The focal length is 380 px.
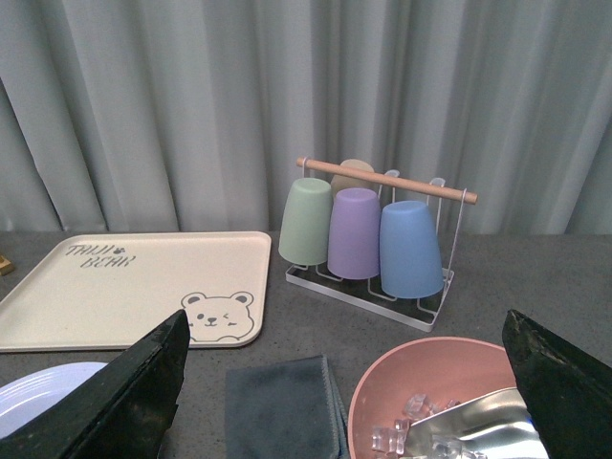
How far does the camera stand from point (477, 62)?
2.031 ft

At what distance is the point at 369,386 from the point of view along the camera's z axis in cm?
33.0

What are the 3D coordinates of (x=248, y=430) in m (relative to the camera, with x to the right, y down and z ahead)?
(-0.059, 0.197, 0.380)

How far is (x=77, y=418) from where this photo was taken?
6.4 centimetres

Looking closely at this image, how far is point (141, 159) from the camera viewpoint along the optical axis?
0.662 metres

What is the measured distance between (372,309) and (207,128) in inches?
15.57

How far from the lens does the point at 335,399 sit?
1.314 ft

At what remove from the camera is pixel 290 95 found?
62.5 centimetres

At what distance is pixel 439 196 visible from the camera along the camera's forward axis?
475mm

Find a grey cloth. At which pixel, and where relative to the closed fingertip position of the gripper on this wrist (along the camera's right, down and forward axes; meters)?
(282,410), offset (-0.033, 0.162, 0.296)

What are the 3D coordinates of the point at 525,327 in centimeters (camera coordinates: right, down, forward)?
(5.3, 2.3, 9.1)

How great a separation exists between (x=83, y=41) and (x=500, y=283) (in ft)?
2.396

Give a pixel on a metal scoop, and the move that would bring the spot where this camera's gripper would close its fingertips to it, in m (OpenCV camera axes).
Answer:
(450, 413), offset (0.116, 0.132, 0.225)

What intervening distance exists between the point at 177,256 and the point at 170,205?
116 mm

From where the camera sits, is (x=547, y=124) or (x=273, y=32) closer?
(x=273, y=32)

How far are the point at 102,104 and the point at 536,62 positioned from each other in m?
0.690

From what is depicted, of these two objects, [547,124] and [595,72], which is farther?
[547,124]

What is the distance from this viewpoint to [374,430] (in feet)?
1.108
